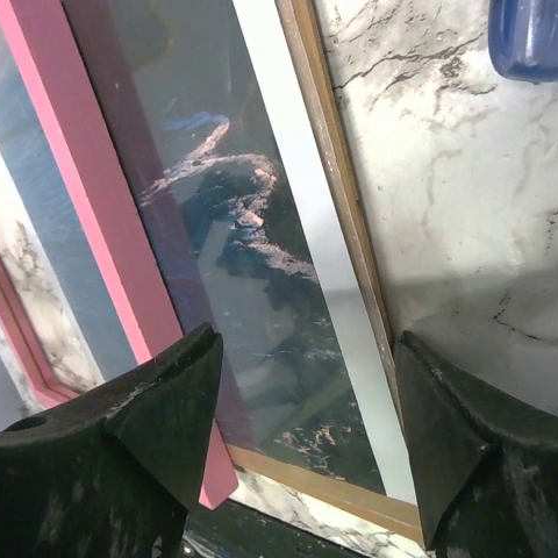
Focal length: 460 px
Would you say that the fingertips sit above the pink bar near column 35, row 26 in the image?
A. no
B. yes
A.
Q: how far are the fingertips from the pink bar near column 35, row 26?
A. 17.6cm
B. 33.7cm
A.
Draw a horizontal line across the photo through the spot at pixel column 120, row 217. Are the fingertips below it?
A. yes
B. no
A.
